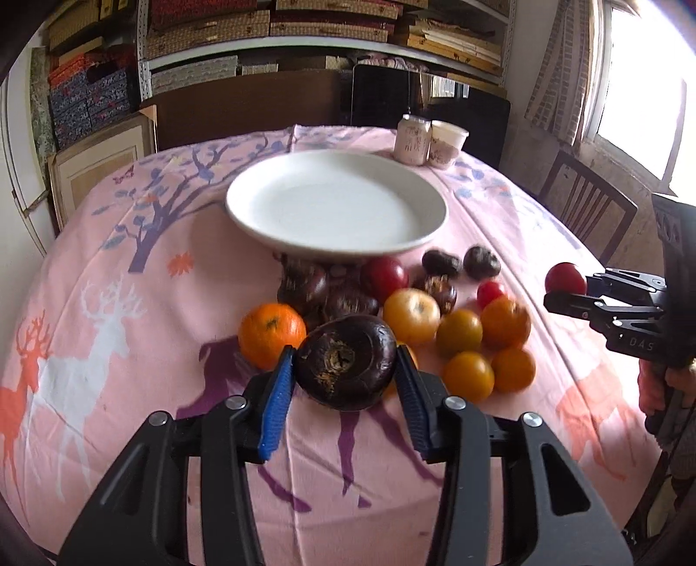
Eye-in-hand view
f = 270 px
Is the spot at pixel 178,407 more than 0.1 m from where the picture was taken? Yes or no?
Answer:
yes
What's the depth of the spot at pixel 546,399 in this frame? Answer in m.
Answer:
0.159 m
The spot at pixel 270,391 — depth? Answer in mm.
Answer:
81 mm
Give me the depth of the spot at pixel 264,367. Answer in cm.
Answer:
16.3 cm
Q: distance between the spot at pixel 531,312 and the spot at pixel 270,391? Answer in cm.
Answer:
25.9 cm
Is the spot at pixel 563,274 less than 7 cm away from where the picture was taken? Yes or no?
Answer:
no
